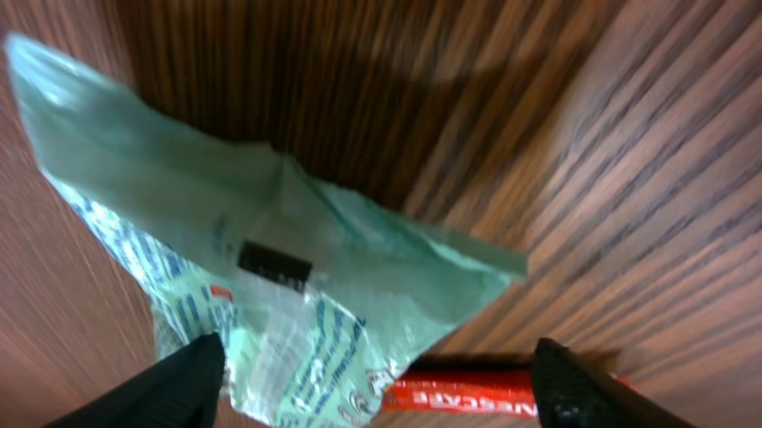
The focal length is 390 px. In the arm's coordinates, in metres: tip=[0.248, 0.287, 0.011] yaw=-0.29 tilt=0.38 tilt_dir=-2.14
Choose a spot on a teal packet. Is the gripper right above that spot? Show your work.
Teal packet: pixel (270, 262)
Going straight down, the gripper lands at: (376, 354)
Offset right in the image ≈ -0.022 m
Offset up in the image ≈ 0.028 m
Image right, in the arm's axes = (cos(yaw), sin(yaw)) = (cos(-0.29), sin(-0.29)) = (0.958, -0.286)
Image up, in the arm's axes = (-sin(yaw), cos(yaw)) = (0.286, 0.958)
Move = offset right · image right + offset up · image up = -0.022 · (0.958, -0.286) + 0.028 · (0.286, 0.958) = (-0.013, 0.033) m
Goal = tip + move = (0.248, 0.287) + (-0.013, 0.033) = (0.235, 0.320) m
Distance to move = √((-0.013)² + 0.033²) = 0.035 m
Lined up (within 0.02 m)? 0.035 ≥ 0.02, so no
